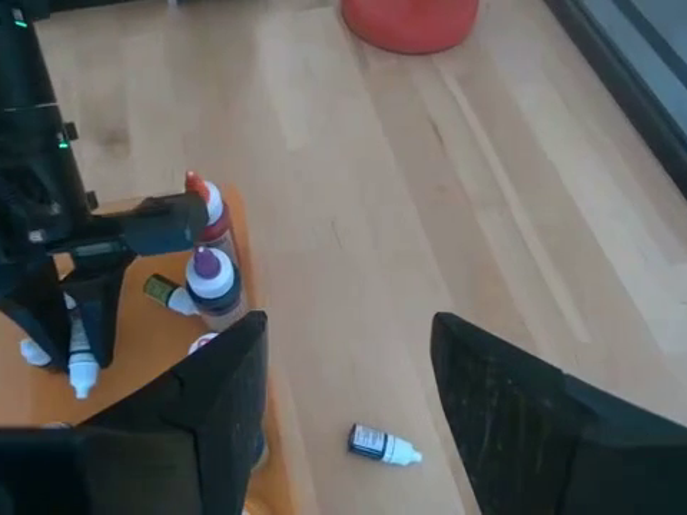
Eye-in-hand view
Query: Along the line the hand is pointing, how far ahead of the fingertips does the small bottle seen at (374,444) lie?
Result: Looking down the gripper's axis, the fingertips are behind the small bottle seen at (374,444) by 147 millimetres.
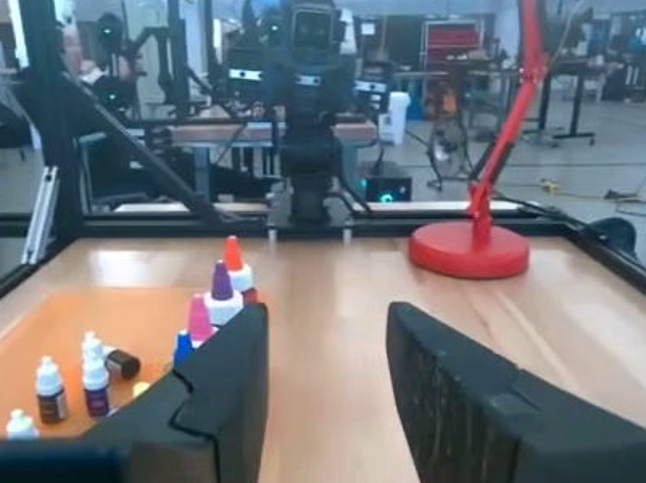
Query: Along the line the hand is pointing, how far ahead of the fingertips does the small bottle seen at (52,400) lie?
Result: Looking down the gripper's axis, the fingertips are behind the small bottle seen at (52,400) by 217 millimetres.
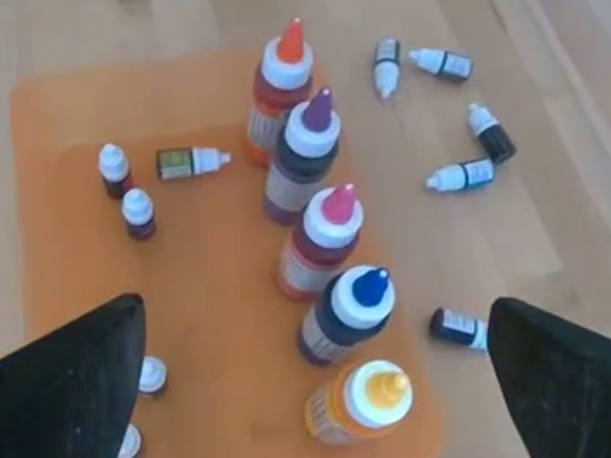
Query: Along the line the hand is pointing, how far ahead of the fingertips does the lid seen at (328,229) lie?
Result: Looking down the gripper's axis, the fingertips are behind the lid seen at (328,229) by 161 millimetres.
